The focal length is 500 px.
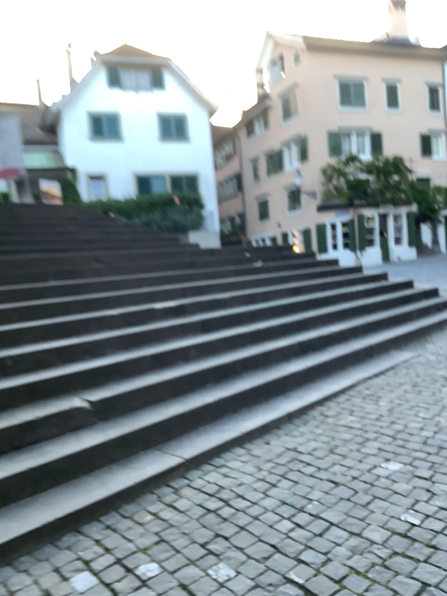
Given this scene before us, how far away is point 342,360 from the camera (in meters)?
4.93

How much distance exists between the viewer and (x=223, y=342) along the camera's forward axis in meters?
4.73

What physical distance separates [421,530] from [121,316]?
3.25 m

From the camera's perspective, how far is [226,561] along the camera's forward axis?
2094 millimetres

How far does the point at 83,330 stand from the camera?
4246 mm

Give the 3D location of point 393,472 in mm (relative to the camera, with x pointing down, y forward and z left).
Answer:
(983, 2727, -928)

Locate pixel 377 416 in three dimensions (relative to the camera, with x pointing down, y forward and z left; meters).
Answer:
(0.89, 3.57, -1.10)

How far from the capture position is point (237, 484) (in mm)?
2717

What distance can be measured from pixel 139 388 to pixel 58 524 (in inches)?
53.5

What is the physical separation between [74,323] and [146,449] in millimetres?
1621

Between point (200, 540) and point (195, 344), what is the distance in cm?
236

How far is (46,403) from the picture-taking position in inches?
126

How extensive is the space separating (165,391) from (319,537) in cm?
179

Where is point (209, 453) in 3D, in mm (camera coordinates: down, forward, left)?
(997, 3084, 80)

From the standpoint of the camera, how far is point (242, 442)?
3.27 metres

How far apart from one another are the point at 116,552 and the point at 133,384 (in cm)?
150

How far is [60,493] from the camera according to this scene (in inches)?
101

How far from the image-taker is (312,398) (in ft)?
13.0
